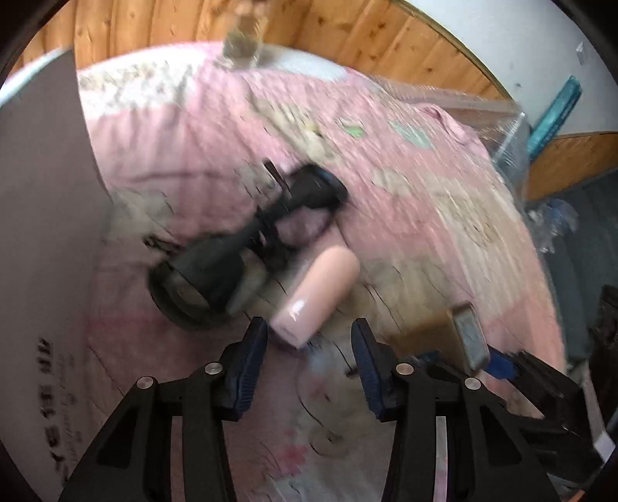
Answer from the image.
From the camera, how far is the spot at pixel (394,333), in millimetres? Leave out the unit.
149
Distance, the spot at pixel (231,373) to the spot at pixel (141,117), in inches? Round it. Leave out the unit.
9
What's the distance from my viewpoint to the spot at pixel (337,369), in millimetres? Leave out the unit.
126
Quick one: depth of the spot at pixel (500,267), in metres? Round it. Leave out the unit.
0.25
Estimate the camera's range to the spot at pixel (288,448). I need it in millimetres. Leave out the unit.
97
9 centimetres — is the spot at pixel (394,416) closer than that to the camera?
yes
